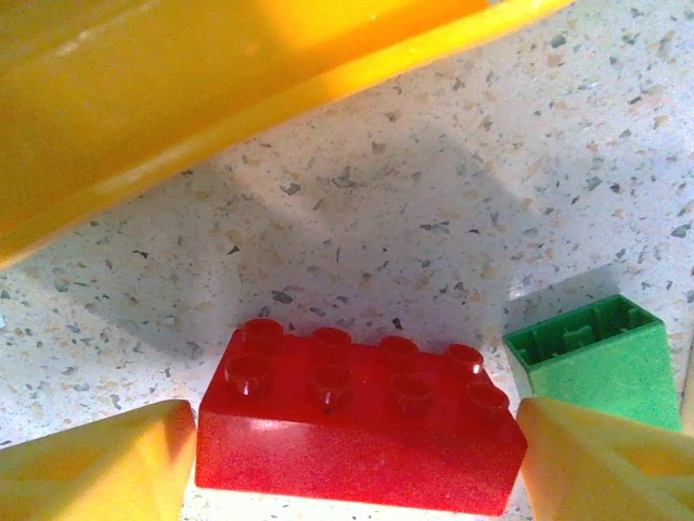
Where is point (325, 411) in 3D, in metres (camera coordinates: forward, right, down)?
(0.081, -0.004, 0.028)

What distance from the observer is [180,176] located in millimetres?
94

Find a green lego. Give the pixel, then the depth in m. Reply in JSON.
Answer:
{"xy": [596, 364], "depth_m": 0.094}

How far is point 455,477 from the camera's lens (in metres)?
0.083

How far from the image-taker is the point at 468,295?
0.344 feet

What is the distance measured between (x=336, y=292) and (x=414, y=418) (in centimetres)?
3.5

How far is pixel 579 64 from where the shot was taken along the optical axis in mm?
88

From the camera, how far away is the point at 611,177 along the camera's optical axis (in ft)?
0.316

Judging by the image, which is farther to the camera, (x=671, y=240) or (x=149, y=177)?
(x=671, y=240)

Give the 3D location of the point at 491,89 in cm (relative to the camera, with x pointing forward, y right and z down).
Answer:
(9.0, 3.0, -3.7)

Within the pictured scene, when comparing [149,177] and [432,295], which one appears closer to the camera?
[149,177]

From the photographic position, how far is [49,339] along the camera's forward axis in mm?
106

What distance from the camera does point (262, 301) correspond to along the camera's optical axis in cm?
10.4

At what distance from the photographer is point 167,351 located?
108mm

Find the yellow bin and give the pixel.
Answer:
[163, 87]

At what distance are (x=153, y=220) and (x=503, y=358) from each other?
9.3 centimetres

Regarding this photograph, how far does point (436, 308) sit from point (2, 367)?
0.112 meters

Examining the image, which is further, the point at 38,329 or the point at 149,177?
the point at 38,329
